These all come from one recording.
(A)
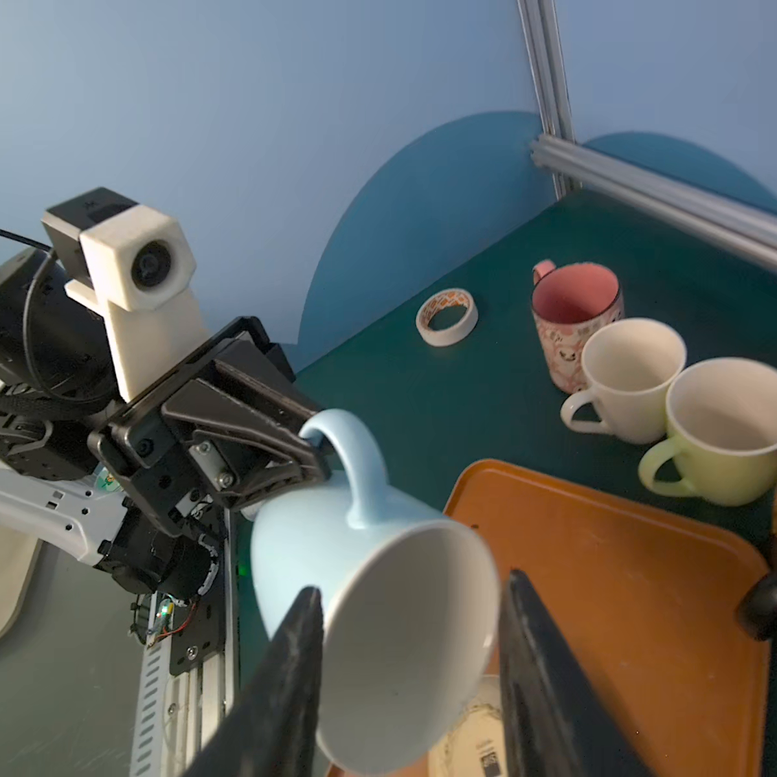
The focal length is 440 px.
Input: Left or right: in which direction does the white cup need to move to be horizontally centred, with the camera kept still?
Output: left
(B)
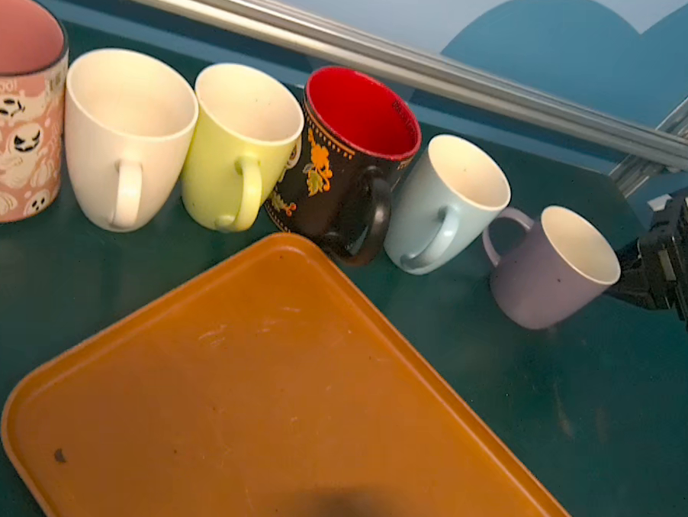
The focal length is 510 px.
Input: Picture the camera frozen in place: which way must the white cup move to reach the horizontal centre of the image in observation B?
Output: right
